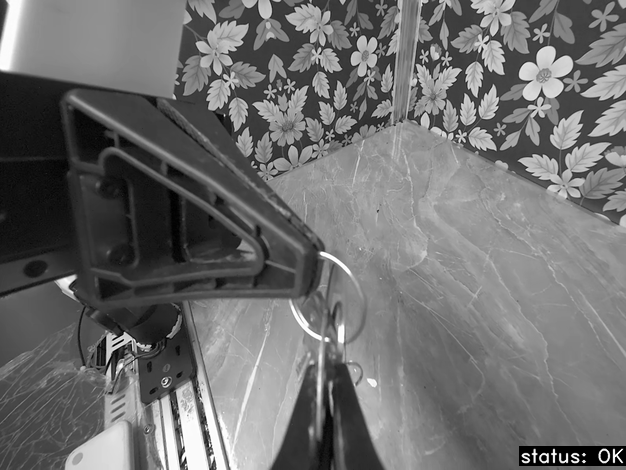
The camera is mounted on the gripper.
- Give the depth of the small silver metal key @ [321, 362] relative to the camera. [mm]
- 88 millimeters
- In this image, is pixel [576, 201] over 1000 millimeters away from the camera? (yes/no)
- no
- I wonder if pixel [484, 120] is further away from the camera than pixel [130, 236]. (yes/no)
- yes
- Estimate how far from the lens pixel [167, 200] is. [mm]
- 91 millimeters
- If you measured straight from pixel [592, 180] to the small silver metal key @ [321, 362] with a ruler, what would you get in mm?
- 679 millimeters
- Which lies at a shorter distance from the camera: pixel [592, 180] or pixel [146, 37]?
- pixel [146, 37]
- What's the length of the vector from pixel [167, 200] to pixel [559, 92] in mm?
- 689 millimeters
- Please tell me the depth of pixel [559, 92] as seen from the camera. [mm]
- 472 millimeters
